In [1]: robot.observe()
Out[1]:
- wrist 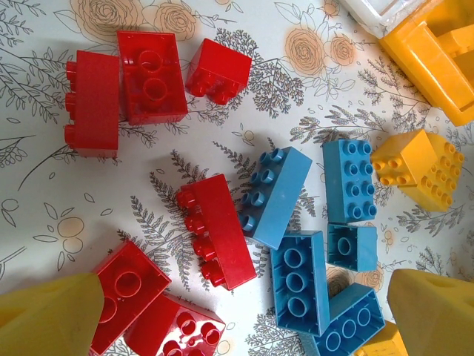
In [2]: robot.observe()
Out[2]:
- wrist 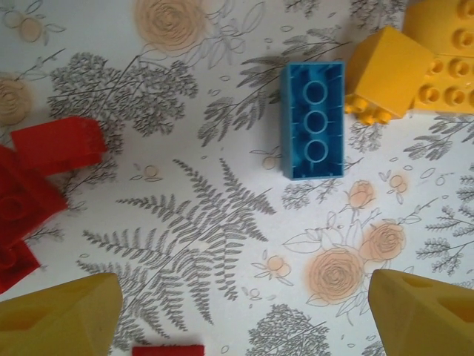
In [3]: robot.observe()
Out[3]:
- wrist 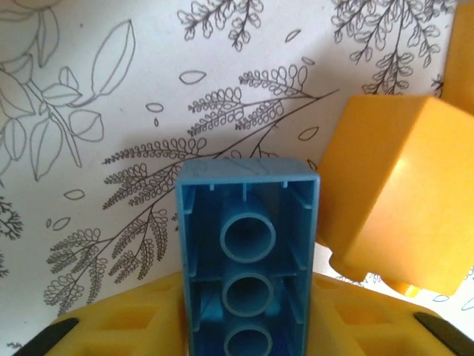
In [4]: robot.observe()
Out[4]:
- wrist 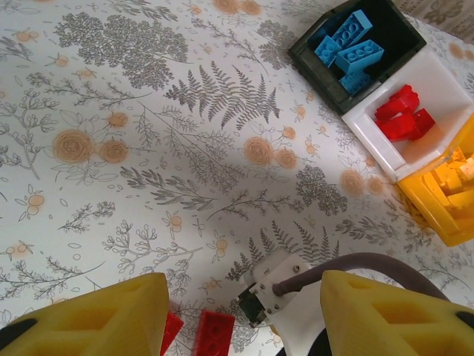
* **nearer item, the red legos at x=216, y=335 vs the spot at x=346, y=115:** the red legos at x=216, y=335
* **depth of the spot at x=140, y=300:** 71 millimetres
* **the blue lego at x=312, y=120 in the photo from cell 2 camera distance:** 166 millimetres
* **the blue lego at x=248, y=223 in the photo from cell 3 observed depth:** 82 millimetres
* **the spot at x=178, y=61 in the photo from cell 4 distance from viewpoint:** 379 millimetres
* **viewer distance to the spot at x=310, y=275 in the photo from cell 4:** 185 millimetres
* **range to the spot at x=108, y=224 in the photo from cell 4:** 300 millimetres
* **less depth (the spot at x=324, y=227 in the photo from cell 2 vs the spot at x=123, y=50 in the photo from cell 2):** the spot at x=123, y=50 in the photo from cell 2
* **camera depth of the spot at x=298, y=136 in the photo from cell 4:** 407 millimetres
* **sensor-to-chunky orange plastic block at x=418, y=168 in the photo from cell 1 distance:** 236 millimetres
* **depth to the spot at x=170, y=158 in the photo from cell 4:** 340 millimetres
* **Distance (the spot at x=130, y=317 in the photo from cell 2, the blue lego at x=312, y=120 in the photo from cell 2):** 170 millimetres
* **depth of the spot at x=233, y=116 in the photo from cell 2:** 177 millimetres
